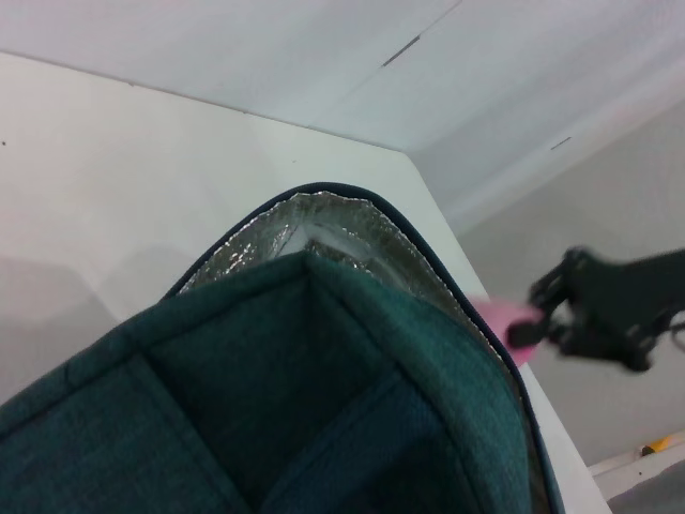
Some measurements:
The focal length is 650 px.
[request] camera to the spot at pixel (529, 170) distance pls
Answer in cm. Format: JSON
[reply] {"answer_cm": 134.0}
[request] Okay, the spot at pixel (338, 57) versus the spot at pixel (520, 200): which one's closer to the camera? Format: JSON
[reply] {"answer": "spot at pixel (338, 57)"}
[request] distance from camera to the spot at pixel (550, 155)? Answer in cm. Format: JSON
[reply] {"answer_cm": 130.2}
[request] Are the camera and the spot at pixel (344, 97) separated by more than 46 centimeters? Format: JSON
[reply] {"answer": true}
[request] farther from camera: the spot at pixel (556, 86) than the spot at pixel (608, 25)? Format: JSON
[reply] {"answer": true}
[request] Can you measure the spot at pixel (556, 86) to the spot at pixel (529, 170)? Answer in cm. Format: JSON
[reply] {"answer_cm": 44.0}
[request] Between the spot at pixel (338, 57) and the spot at pixel (550, 155), how far is it? Answer in cm. Format: JSON
[reply] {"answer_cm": 84.6}
